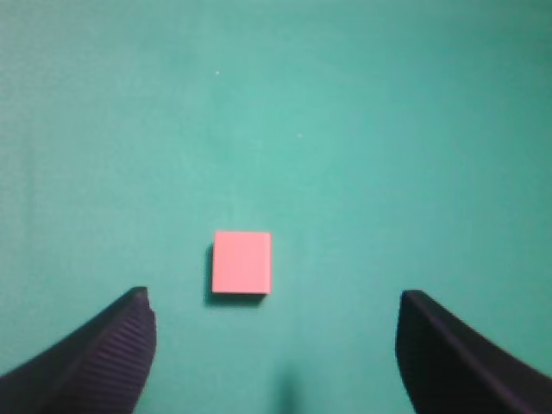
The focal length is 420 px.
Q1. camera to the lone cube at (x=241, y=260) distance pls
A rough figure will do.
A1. Approximately 21 centimeters.

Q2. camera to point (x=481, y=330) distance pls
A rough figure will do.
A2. Approximately 24 centimeters.

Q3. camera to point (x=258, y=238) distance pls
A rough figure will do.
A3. Approximately 21 centimeters.

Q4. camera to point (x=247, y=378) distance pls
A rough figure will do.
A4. Approximately 22 centimeters.

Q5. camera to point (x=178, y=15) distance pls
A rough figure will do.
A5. Approximately 27 centimeters.

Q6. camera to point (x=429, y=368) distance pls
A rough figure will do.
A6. Approximately 10 centimeters.

